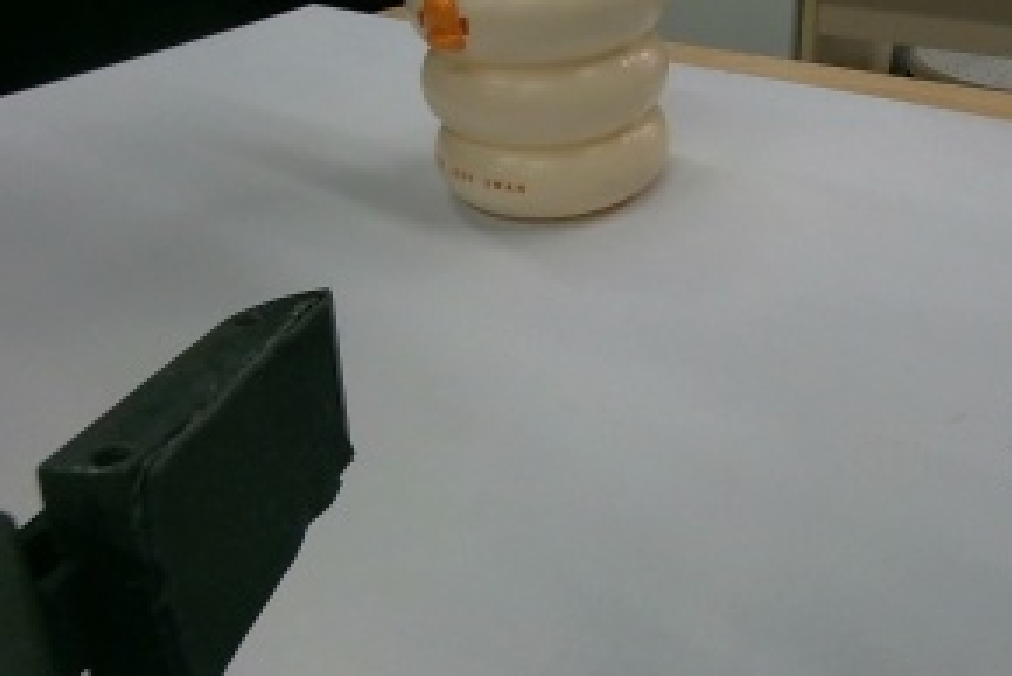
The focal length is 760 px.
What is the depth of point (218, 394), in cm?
6.9
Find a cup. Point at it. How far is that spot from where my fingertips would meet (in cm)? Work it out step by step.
Where the fingertips would meet: pixel (675, 316), depth ~ 11.2 cm
Cup: pixel (537, 1), depth ~ 26.4 cm
Forward = object depth - fingertip depth = 26.4 - 11.2 = 15.2 cm
Right of the fingertips ~ -3.6 cm
Down from the fingertips ~ -10.0 cm
Distance = sqrt(forward**2 + right**2 + down**2) = sqrt(15.2**2 + (-3.6)**2 + (-10.0)**2) = 18.5 cm
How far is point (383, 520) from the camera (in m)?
0.193
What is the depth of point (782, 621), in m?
0.164
